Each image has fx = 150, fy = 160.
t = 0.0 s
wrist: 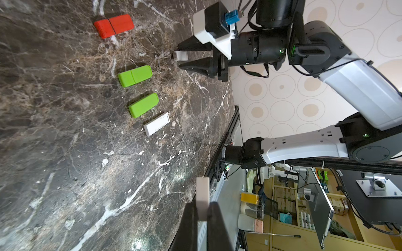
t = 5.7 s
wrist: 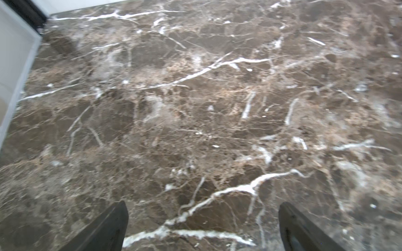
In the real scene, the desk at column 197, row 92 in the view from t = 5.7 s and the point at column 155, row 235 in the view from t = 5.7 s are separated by 16.7 cm, point to point.
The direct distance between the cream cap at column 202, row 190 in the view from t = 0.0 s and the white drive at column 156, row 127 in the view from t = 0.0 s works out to 19.0 cm.
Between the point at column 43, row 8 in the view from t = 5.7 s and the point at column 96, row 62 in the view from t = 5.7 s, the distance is 23.8 cm.
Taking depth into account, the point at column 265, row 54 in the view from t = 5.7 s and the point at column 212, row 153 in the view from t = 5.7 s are 16.8 cm apart.
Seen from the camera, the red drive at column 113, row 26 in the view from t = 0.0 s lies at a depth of 19.3 cm.
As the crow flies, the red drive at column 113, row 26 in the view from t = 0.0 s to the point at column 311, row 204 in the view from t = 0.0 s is 113.9 cm.
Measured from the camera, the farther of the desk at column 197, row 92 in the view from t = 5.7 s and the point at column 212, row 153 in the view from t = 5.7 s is the desk at column 197, row 92 in the view from t = 5.7 s.
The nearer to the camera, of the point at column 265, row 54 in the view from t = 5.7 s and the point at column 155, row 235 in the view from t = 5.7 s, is the point at column 155, row 235 in the view from t = 5.7 s.
